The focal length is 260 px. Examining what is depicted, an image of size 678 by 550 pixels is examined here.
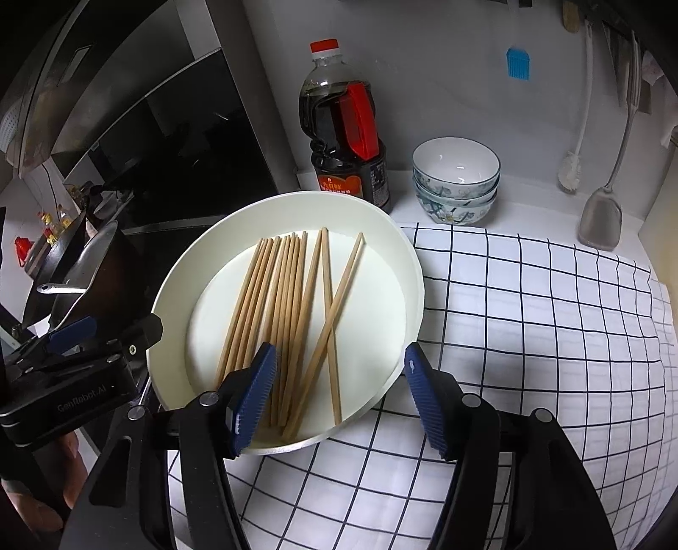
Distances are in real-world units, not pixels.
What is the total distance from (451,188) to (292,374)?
261 millimetres

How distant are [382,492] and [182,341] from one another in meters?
0.278

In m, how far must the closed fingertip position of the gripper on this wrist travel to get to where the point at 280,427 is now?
0.129

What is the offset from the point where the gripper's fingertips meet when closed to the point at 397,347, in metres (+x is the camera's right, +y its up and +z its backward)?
(0.052, -0.018, -0.104)

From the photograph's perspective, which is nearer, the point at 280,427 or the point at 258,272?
the point at 280,427

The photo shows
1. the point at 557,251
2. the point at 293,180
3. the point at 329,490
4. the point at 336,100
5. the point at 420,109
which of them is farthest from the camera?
the point at 293,180

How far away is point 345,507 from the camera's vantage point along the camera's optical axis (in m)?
0.172

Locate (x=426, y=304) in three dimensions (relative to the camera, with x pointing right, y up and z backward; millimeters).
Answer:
(96, -18, -278)

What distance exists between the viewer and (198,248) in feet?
0.992

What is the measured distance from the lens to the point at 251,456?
8.32 inches

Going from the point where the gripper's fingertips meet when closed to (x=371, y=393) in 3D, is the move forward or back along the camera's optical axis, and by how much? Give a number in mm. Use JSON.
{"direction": "forward", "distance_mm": 85}

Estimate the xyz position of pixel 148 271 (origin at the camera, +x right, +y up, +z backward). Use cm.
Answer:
(-29.1, 2.6, -31.7)

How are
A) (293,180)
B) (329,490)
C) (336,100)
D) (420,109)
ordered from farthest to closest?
(293,180)
(420,109)
(336,100)
(329,490)

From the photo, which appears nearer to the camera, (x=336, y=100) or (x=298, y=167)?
(x=336, y=100)

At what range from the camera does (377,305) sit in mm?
264

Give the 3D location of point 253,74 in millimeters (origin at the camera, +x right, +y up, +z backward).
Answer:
(-124, 306, -261)

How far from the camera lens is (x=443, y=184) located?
0.264 meters

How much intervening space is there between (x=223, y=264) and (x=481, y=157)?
14.96 inches

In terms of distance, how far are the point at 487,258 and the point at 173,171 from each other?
1.771 feet

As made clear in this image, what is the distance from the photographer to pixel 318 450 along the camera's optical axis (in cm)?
20.9

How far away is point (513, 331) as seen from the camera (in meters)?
0.238

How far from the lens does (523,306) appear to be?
25.0 centimetres

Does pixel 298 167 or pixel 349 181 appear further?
pixel 298 167

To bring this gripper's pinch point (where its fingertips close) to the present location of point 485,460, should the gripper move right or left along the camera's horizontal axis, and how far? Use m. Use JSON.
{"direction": "right", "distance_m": 0.037}

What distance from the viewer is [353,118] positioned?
24.7 centimetres

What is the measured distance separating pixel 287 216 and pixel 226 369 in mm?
205

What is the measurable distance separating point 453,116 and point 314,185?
0.877 feet
